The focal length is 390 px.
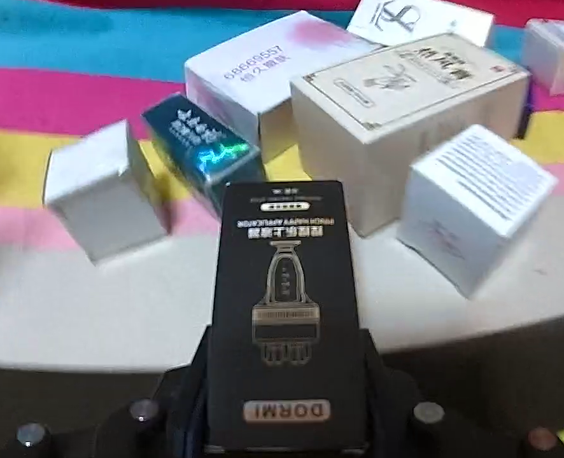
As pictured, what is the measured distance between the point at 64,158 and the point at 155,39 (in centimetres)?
12.2

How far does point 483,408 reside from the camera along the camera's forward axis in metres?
0.109

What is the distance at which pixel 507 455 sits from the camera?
2.56 inches

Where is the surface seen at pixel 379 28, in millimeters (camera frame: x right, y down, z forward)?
(58, -120, 207)

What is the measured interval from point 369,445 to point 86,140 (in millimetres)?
154

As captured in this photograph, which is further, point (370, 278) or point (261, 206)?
point (370, 278)

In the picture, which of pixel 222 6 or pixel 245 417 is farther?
pixel 222 6

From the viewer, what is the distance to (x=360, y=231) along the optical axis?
0.156 meters

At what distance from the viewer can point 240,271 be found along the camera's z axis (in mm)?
108

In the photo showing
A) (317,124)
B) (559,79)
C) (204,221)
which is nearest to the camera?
(317,124)

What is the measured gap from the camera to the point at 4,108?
0.178m

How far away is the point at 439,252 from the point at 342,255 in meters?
0.048

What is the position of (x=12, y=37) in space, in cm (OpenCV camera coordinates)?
(-17.2, -12.4, 18.4)

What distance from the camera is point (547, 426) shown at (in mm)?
99

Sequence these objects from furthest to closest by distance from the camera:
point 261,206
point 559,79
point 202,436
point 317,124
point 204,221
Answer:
point 559,79
point 204,221
point 317,124
point 261,206
point 202,436

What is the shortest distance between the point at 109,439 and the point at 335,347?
5.8cm

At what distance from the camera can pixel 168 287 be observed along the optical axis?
15.4 centimetres

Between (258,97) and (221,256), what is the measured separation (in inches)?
3.56

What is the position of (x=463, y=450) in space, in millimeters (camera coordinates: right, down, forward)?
(36, 44, 63)

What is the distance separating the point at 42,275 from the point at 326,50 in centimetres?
18.2

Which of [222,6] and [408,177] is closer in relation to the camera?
[408,177]

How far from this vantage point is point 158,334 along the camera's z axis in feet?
0.462

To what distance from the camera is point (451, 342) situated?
0.411ft
